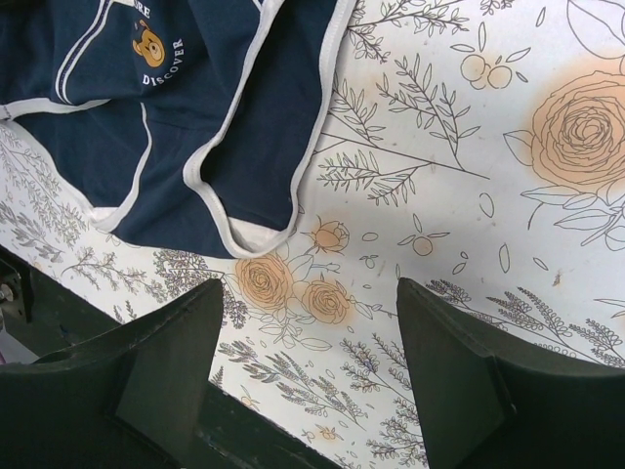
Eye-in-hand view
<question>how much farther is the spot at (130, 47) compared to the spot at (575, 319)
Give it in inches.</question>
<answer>Approx. 2 inches.</answer>
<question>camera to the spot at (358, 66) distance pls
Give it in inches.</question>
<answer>Approx. 6 inches.</answer>
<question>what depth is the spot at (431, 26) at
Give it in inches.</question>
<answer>Approx. 6 inches.</answer>
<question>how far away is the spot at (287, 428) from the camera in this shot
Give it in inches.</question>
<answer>Approx. 10 inches.</answer>
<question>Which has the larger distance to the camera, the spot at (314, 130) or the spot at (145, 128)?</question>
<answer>The spot at (145, 128).</answer>
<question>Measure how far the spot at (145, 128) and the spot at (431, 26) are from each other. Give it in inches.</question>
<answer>Approx. 6 inches.</answer>
